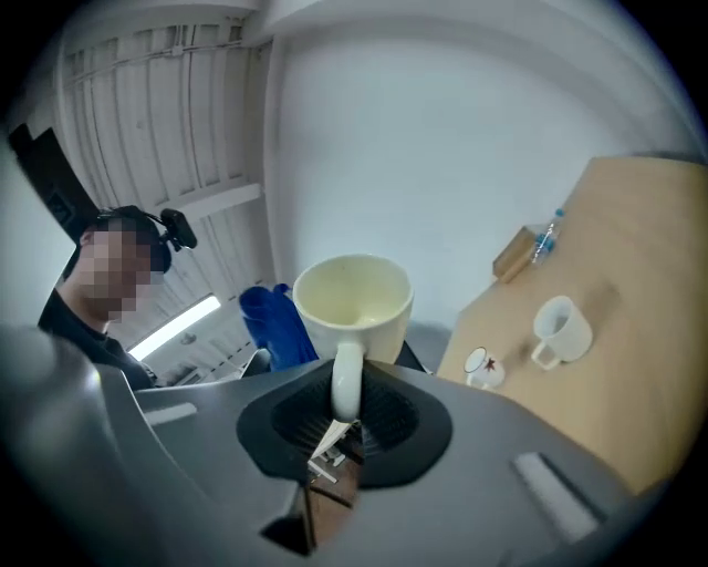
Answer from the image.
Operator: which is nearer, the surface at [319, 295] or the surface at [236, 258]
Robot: The surface at [319, 295].
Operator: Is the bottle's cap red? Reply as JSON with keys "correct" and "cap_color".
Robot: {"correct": false, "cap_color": "blue"}
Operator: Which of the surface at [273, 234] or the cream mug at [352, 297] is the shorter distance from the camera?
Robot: The cream mug at [352, 297].
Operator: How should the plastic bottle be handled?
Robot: Grip it gently around the middle so it doesn't crush or tip over.
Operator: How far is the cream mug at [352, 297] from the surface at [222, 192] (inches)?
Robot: Roughly 67.4 inches.
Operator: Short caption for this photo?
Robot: Mug at the gripper, wooden table behind
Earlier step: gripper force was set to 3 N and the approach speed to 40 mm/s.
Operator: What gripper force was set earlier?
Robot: 3 N
